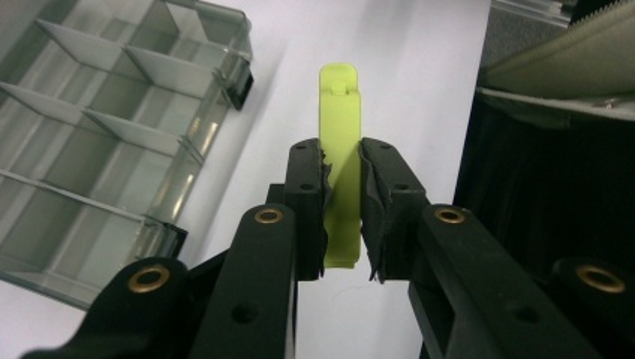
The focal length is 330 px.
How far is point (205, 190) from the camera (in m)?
0.219
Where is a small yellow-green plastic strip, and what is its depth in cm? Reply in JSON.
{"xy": [340, 102], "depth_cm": 9.5}
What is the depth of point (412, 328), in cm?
19.4
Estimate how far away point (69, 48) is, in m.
0.230
